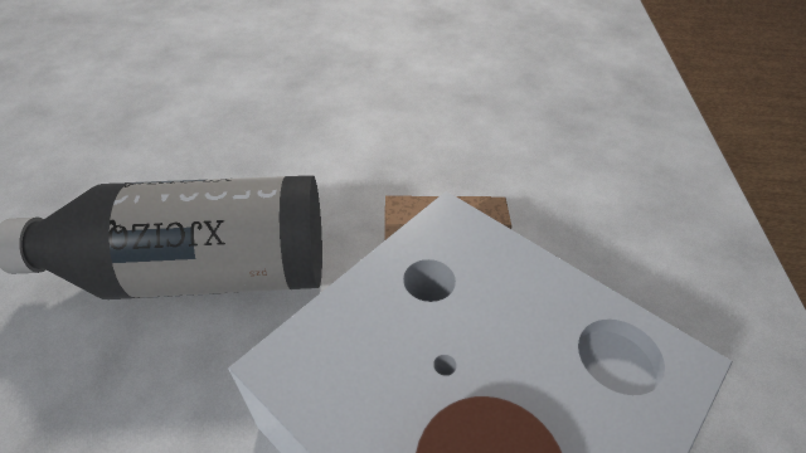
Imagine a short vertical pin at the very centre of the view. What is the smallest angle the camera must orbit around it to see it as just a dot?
43°
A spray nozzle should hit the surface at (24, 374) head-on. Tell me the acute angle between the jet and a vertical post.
0°
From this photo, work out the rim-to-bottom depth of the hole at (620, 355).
1.0 centimetres
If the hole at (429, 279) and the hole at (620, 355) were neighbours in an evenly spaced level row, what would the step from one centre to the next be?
8.3 centimetres
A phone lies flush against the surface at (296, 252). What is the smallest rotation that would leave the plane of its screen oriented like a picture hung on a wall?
29°
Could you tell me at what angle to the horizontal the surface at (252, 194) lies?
1°
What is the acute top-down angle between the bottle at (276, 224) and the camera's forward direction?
84°
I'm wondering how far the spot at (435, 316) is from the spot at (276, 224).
9.4 centimetres
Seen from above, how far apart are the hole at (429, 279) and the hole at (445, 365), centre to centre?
4.1 centimetres
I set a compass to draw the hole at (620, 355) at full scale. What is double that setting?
3.3 centimetres
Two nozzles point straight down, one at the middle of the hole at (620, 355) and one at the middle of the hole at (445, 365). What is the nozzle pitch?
7.0 centimetres
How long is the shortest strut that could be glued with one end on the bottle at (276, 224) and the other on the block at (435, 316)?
2.8 centimetres
